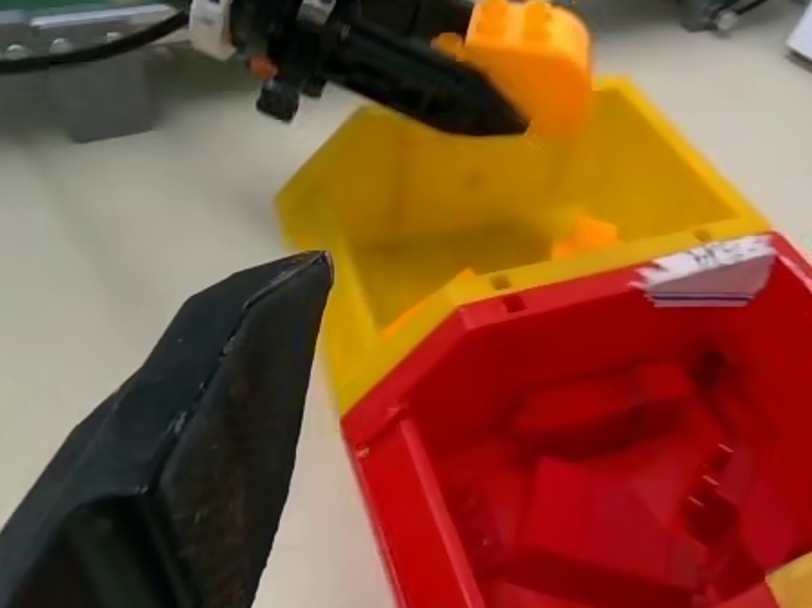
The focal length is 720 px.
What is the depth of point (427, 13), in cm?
26.9
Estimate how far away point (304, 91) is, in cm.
24.8
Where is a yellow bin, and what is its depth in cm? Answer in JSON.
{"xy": [435, 224], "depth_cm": 34.4}
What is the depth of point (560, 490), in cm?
23.5
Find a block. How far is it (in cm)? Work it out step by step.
Pixel: (593, 547)
Edge pixels: (523, 519), (704, 569)
Span in the image = √((704 − 523)² + (569 − 519)²) = 188 px
True span ≈ 5.9 cm
Depth = focal length × true span ÷ span in the image = 720 × 5.9 ÷ 188 = 22.6 cm
